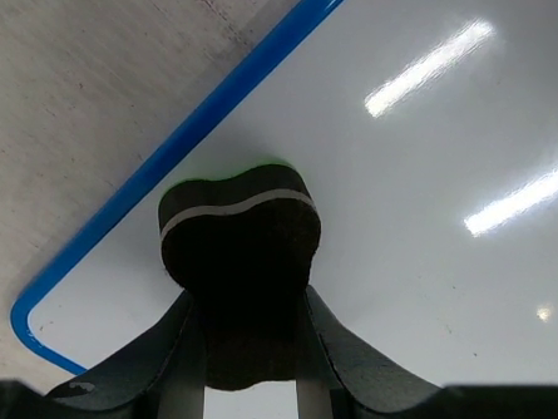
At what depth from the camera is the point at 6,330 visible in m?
0.178

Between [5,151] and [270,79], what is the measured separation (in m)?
0.076

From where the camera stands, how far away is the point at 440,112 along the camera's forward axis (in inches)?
4.92

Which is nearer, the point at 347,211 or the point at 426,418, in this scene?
the point at 426,418

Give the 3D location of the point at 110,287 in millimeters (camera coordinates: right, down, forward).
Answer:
(-59, 27, 169)

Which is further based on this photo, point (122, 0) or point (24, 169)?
point (24, 169)

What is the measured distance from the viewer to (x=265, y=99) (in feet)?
0.409

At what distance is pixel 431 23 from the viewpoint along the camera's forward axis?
0.370 feet

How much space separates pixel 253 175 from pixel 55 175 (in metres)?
0.057

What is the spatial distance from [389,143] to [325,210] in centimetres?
2.7

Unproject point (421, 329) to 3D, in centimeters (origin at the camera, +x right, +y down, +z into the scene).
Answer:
(5.0, 4.2, 17.2)

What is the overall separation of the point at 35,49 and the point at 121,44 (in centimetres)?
2.1

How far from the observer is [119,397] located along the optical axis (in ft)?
0.212

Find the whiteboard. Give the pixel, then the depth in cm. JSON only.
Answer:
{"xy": [457, 177], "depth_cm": 13.6}

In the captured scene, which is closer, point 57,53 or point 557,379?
point 57,53

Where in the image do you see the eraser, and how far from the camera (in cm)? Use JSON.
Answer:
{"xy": [240, 233], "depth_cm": 12.5}

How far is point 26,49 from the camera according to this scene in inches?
4.64

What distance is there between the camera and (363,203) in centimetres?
14.2

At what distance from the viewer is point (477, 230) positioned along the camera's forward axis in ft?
0.480
